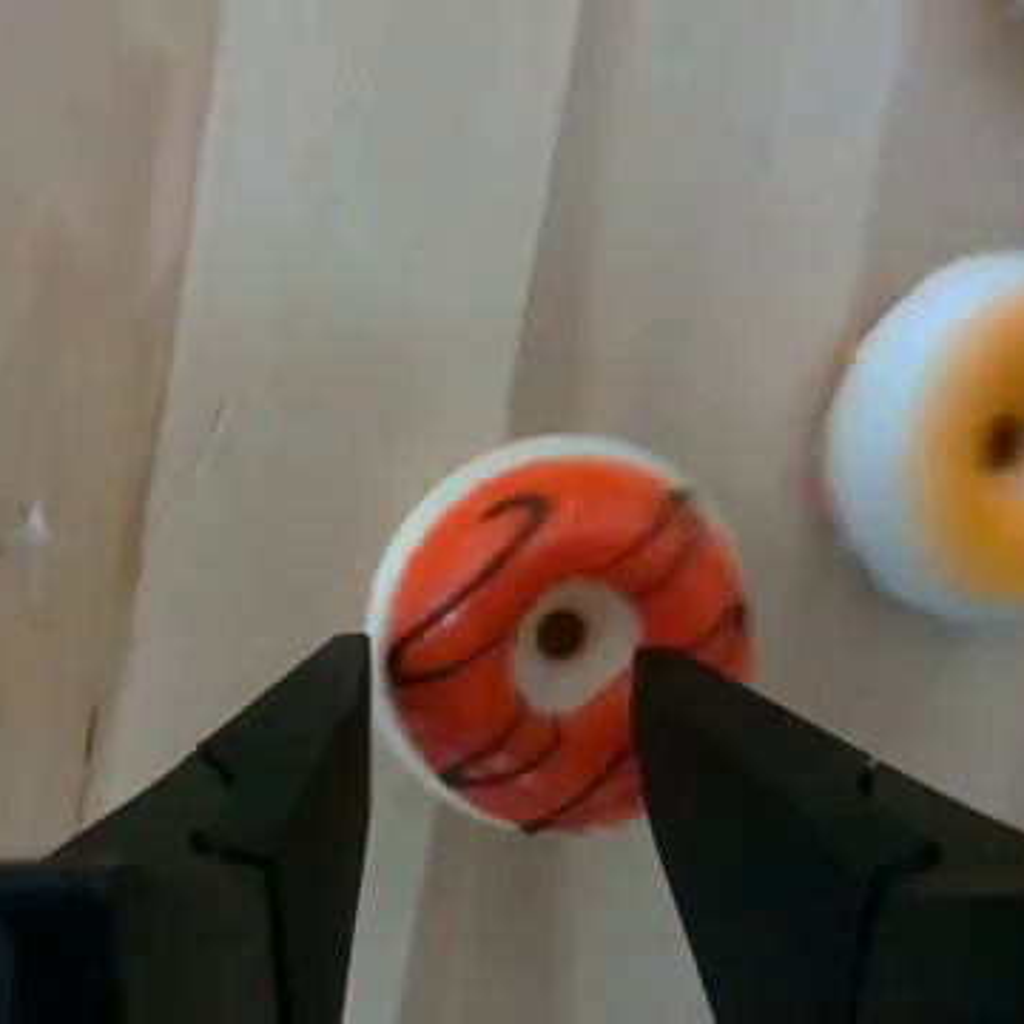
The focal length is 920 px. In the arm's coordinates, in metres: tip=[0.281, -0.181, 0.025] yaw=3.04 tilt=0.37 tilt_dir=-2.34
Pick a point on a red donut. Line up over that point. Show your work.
Red donut: at (558, 630)
Going straight down, the gripper lands at: (514, 681)
Error right in the image ≈ 0.009 m
Error up in the image ≈ 0.005 m
Image right, in the arm's axes = (cos(yaw), sin(yaw)) = (cos(3.04), sin(3.04)) = (-0.995, 0.101)
Image up, in the arm's axes = (-sin(yaw), cos(yaw)) = (-0.101, -0.995)
Move = error right * image right + error up * image up = 0.009 * (-0.995, 0.101) + 0.005 * (-0.101, -0.995) = (-0.009, -0.004) m
New position = tip + move = (0.281, -0.181) + (-0.009, -0.004) = (0.272, -0.185) m
Distance to move = sqrt((-0.009)^2 + (-0.004)^2) = 0.010 m
Lined up before moving (within 0.02 m)? 0.010 < 0.02, so yes
